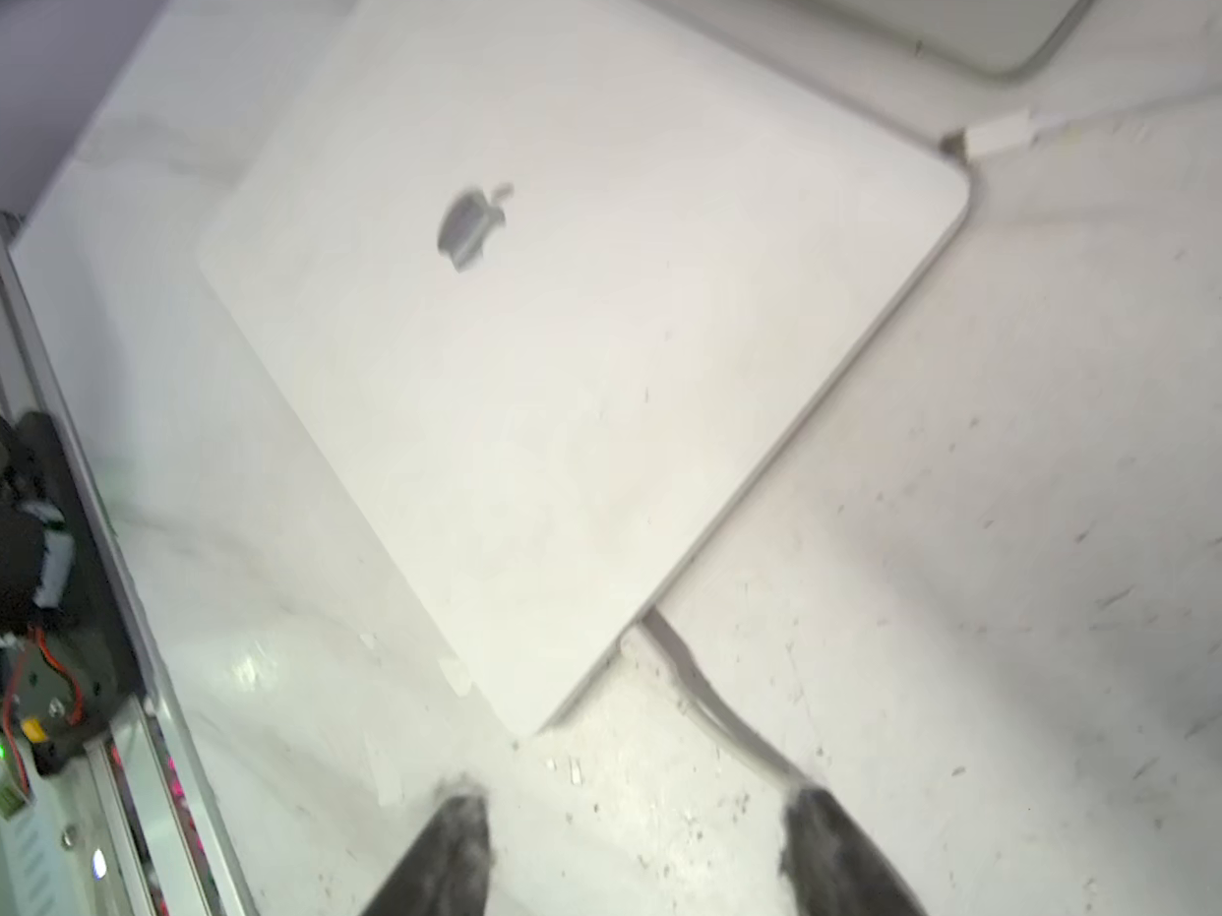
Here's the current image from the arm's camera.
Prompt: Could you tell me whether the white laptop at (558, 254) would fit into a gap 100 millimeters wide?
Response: no

